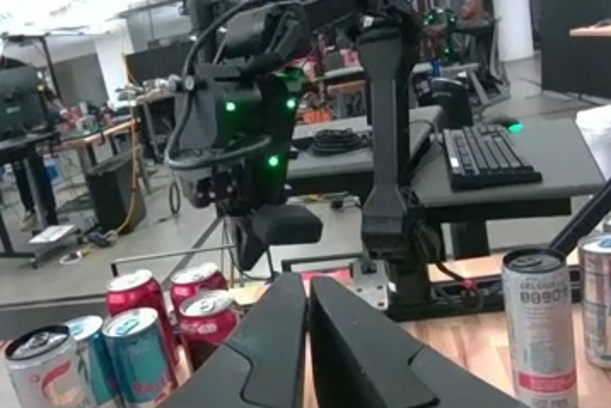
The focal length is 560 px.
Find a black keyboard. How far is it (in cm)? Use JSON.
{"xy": [487, 164], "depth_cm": 106.6}
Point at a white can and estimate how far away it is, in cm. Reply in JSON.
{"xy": [533, 267], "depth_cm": 50.6}
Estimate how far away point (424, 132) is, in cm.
130.7
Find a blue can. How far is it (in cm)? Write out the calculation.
Position in the image: (132, 332)
Opposite edges: (114, 367), (163, 352)
Size in the image = √((163 - 114)² + (367 - 352)²) = 51 px
Actual size ≈ 4.5 cm
Depth = focal length · actual size / size in the image = 560 · 4.5 / 51 = 49.4 cm
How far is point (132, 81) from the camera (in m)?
5.483
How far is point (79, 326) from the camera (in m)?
0.520
